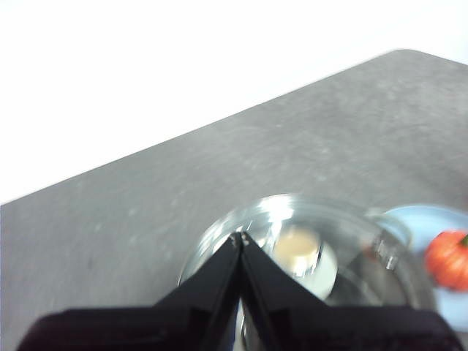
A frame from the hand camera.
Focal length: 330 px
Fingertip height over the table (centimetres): 32.3
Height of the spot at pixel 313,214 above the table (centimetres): 12.6
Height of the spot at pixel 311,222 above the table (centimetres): 11.9
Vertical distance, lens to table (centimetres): 42.7
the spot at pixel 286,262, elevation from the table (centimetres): 19.4
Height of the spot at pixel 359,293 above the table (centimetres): 8.1
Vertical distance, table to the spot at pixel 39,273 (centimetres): 0.0
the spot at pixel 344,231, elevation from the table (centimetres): 11.9
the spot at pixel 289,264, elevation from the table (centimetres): 19.3
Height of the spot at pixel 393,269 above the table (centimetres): 13.0
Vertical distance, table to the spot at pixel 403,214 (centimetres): 1.5
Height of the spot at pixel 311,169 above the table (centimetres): 0.0
